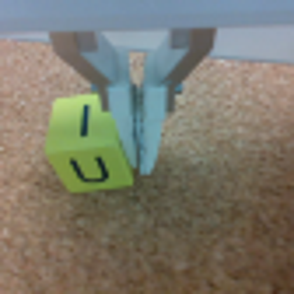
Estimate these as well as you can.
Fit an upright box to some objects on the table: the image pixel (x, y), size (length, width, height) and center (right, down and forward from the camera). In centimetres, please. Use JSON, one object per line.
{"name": "yellow-green letter cube", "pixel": [82, 145], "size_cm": [3.4, 3.0, 4.2], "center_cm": [-2.6, 0.0, 18.0]}

